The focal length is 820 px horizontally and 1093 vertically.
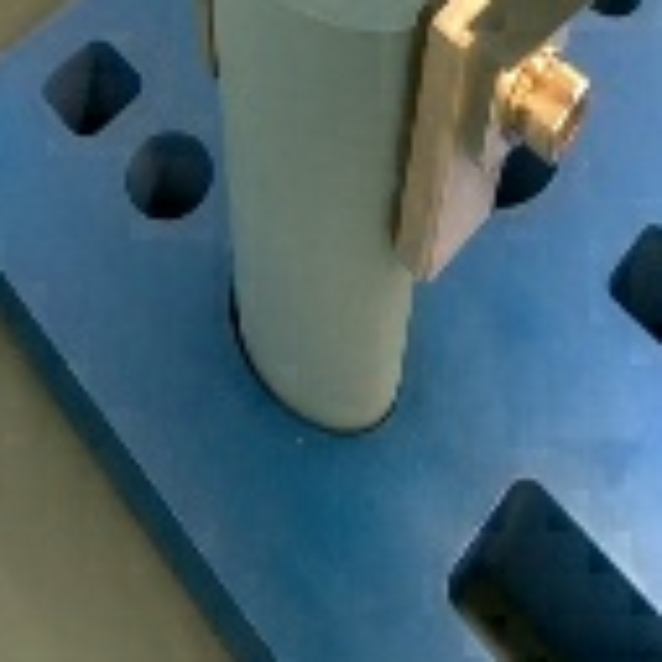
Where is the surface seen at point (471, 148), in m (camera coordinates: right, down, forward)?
(0.020, -0.019, 0.115)

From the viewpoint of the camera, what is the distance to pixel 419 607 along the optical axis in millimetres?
165

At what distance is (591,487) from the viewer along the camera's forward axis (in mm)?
177

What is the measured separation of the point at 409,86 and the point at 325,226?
26mm

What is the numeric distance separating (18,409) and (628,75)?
185 millimetres

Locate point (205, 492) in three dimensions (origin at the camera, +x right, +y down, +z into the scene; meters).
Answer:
(-0.027, 0.025, 0.172)

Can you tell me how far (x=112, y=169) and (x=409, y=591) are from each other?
0.354 feet

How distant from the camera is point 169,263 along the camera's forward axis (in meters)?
0.19

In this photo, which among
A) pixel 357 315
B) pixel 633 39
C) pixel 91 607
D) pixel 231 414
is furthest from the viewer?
pixel 633 39

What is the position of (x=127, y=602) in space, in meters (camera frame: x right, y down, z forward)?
(-0.053, 0.053, 0.211)

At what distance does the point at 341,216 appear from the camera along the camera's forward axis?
0.13 meters

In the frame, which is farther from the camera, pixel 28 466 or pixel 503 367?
pixel 28 466

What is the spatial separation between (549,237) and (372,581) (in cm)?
8.0

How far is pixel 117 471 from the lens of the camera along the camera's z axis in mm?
202

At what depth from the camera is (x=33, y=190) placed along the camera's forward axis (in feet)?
0.66

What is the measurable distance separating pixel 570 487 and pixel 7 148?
0.15 metres

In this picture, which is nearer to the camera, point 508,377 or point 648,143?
point 508,377

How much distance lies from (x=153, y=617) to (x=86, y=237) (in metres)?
0.07

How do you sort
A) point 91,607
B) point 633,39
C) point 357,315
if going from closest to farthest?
point 357,315, point 91,607, point 633,39

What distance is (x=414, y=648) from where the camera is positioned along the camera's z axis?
0.16 metres

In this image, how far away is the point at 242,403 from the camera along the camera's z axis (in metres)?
0.18

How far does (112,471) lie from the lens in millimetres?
209

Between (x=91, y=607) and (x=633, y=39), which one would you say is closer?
(x=91, y=607)
